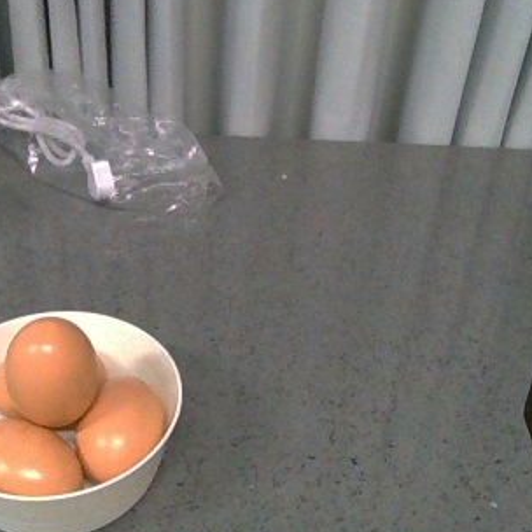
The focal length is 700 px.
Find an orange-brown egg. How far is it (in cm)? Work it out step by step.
Pixel: (13, 455)
Edges: (17, 495), (29, 422)
Span in the image = √((29 - 17)² + (495 - 422)²) = 74 px
Real span ≈ 3.2 cm
Distance = focal length × real span / span in the image = 700 × 3.2 / 74 = 30.3 cm
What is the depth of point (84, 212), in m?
0.571
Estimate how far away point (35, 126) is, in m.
0.649
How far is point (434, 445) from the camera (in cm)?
36.0
